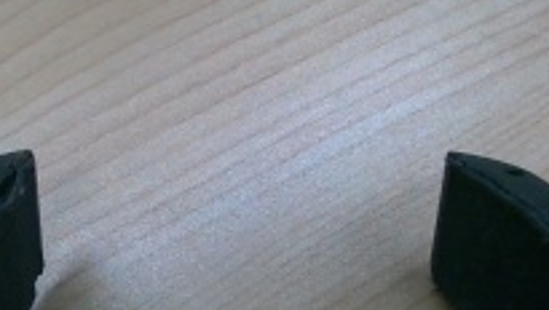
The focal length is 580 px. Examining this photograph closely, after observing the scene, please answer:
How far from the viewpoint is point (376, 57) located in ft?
0.45

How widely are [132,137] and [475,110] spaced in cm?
7.2

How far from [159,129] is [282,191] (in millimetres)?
29

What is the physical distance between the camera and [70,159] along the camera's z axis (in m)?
0.12

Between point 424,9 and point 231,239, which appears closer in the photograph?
point 231,239

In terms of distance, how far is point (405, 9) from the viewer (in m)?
0.14

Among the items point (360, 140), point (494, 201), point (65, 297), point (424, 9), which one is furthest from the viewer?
point (424, 9)

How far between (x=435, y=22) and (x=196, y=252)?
0.08m

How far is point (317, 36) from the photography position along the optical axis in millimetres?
138

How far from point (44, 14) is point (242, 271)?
81 mm

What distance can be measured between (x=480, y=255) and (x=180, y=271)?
5.1 centimetres

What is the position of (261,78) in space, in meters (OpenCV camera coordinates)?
(-0.003, -0.017, 0.131)

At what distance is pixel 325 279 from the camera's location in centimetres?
10.8

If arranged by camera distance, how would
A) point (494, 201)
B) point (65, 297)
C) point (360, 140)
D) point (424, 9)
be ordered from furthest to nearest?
point (424, 9) → point (360, 140) → point (65, 297) → point (494, 201)

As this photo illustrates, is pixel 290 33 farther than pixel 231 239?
Yes

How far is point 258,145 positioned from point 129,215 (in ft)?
0.10

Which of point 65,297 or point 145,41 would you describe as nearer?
point 65,297

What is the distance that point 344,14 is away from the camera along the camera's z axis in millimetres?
142

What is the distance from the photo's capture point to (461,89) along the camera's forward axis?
0.13 metres

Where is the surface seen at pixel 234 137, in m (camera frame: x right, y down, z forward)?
(-0.009, -0.004, 0.122)

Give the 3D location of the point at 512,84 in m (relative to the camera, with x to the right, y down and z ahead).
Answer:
(0.050, -0.015, 0.134)

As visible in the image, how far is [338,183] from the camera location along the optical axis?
0.12 meters

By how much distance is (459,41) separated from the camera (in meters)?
0.14
